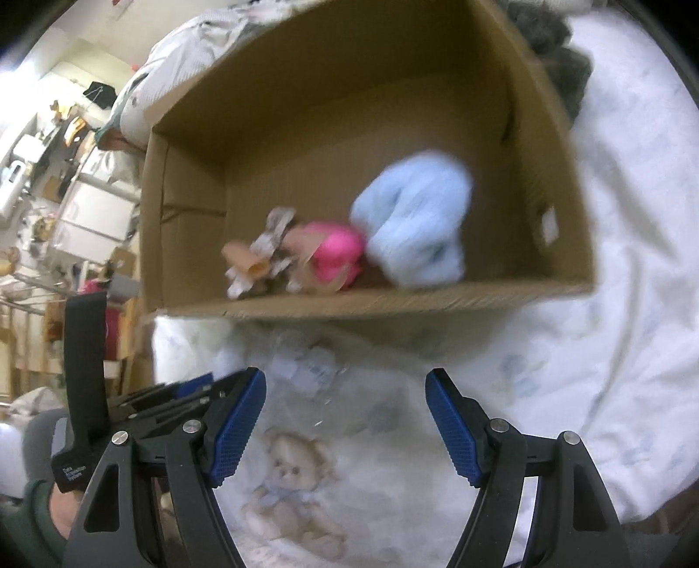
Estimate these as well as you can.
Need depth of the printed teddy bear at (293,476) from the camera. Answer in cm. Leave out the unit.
18.3
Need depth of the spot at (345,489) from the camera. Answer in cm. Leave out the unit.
16.4
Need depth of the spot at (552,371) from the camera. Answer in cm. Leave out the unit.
12.6
